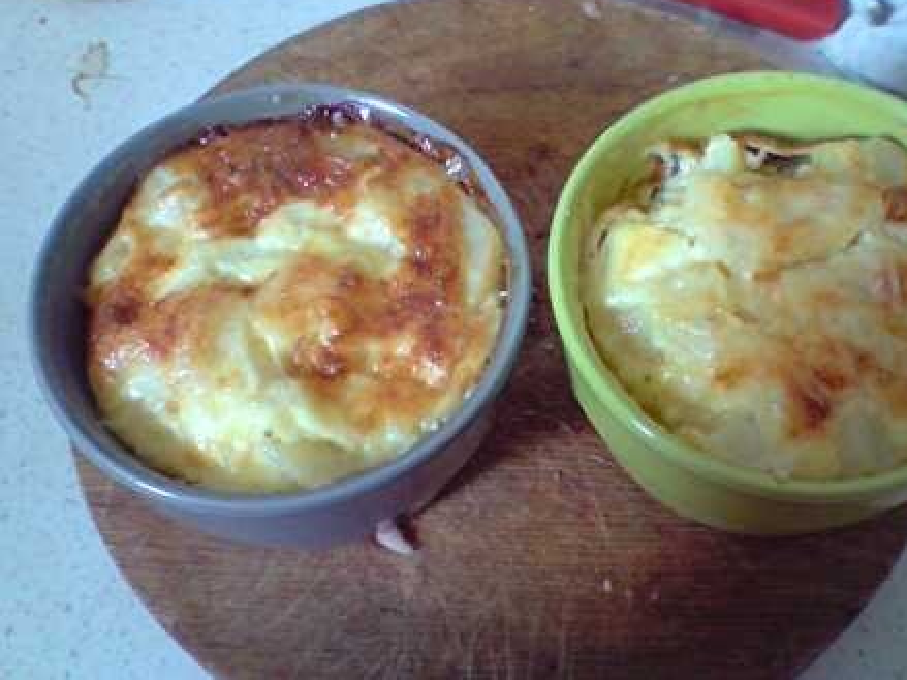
**Can I get the width of the gray ceramic ramekin at <253, 509>?**
That'd be about 4.3 in.

**depth of the gray ceramic ramekin at <253, 509>**
It's 14.0 in away.

